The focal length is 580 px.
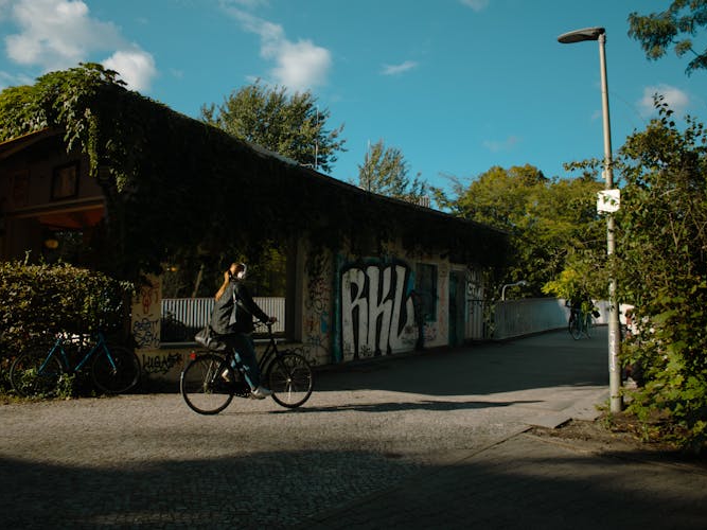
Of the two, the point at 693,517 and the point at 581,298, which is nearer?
the point at 693,517

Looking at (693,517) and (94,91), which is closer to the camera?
(693,517)

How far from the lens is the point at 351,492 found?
14.0 ft

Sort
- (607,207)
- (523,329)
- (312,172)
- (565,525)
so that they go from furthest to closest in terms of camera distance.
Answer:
(523,329) → (312,172) → (607,207) → (565,525)

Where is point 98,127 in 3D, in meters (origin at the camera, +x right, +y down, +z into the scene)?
(-3.50, -1.88, 7.82)

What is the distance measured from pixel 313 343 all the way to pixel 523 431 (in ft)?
19.1

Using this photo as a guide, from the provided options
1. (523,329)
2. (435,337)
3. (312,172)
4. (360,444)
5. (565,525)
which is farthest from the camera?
(523,329)

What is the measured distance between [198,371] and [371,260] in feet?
23.9

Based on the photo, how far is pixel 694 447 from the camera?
517 centimetres

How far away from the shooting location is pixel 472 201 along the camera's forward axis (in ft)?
95.3

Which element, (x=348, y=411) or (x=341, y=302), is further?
(x=341, y=302)

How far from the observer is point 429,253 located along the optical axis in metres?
15.8

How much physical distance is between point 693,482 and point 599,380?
6299 mm

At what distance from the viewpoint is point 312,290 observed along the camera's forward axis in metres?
11.6

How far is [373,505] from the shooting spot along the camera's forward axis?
404 centimetres

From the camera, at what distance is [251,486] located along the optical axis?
4.30 meters

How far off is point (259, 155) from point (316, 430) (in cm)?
545

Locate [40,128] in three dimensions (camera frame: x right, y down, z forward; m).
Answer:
(-4.67, -2.03, 8.52)

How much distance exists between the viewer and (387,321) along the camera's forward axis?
45.9ft

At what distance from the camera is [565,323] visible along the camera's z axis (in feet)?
82.7

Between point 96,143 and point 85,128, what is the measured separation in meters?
0.29

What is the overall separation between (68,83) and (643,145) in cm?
745

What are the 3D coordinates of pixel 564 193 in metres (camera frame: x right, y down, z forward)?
(10.53, -3.57, 28.90)
